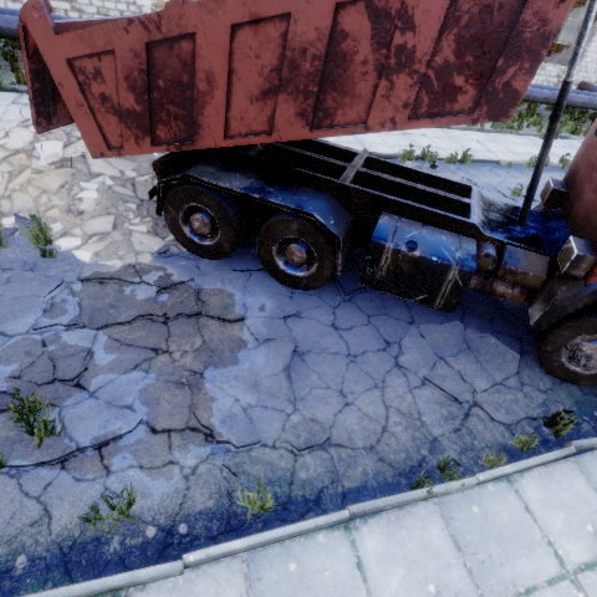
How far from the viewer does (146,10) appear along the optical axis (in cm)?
1567

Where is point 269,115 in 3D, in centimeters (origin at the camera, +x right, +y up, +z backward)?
(-32, 215, -468)

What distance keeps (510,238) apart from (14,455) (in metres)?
6.30

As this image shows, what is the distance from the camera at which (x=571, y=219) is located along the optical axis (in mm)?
5541

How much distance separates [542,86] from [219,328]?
20528mm

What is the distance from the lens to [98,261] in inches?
247

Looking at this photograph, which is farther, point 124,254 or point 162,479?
point 124,254

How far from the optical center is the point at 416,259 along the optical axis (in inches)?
197

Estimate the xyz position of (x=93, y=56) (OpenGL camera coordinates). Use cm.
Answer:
(-247, 295, -506)

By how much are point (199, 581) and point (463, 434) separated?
127 inches

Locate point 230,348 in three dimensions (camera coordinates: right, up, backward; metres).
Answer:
(-0.88, -0.66, -5.37)

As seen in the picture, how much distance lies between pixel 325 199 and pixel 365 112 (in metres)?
1.61

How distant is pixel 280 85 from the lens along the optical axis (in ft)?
14.4

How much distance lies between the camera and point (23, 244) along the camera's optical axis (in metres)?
6.37

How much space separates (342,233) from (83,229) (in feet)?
13.9

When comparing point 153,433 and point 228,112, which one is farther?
point 228,112

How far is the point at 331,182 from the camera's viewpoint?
18.8 feet

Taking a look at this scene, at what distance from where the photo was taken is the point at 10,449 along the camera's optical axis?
13.4ft

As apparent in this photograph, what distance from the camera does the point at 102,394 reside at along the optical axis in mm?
4665

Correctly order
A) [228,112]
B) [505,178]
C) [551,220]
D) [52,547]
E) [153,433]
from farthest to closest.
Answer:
[505,178], [551,220], [228,112], [153,433], [52,547]

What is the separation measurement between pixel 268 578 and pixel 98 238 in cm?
548

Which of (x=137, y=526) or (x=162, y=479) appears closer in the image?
(x=137, y=526)

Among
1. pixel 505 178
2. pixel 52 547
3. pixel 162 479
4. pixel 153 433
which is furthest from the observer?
pixel 505 178
